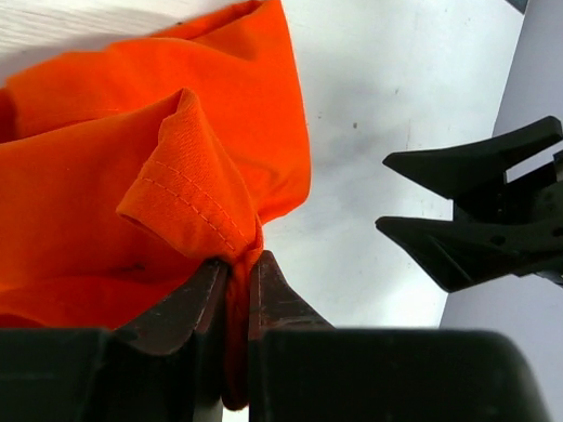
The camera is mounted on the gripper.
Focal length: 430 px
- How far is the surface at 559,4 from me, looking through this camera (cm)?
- 66.7 cm
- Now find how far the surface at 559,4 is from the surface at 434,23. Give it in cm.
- 35.2 cm
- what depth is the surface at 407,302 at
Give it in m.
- 0.639 m
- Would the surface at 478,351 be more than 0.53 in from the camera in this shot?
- yes
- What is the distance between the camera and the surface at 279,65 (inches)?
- 10.4 in
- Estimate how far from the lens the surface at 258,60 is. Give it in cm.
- 25.2 cm
